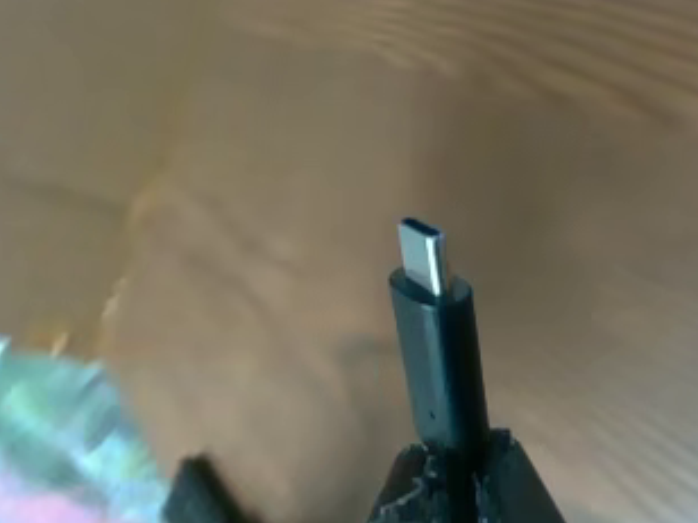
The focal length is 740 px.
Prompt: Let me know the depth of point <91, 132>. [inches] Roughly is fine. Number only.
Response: 36

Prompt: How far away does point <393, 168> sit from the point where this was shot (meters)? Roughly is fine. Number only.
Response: 0.54

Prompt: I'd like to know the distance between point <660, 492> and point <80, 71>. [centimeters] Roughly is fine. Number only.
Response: 78

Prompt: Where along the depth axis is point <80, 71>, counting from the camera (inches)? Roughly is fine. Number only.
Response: 35

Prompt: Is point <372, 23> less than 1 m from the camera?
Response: yes

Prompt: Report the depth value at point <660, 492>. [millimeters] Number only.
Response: 326

